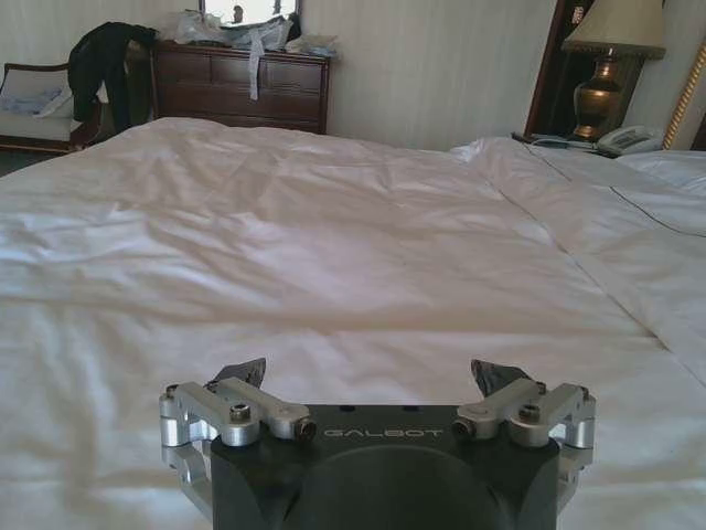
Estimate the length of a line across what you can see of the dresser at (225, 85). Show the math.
Physical size ≈ 114.6 cm
Endpoints: (153, 79), (327, 95)
Size in the image = sqrt((327 - 153)^2 + (95 - 79)^2) = 175 px
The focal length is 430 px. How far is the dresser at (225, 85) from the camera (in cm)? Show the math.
Depth = focal length * physical size / size in the image = 430 * 114.6 / 175 = 281.6 cm
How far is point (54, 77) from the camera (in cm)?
306.7
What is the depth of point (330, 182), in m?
0.985
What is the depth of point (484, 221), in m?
0.789
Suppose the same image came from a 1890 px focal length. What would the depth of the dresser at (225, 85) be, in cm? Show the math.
Depth = focal length * physical size / size in the image = 1890 * 114.6 / 175 = 1237.7 cm
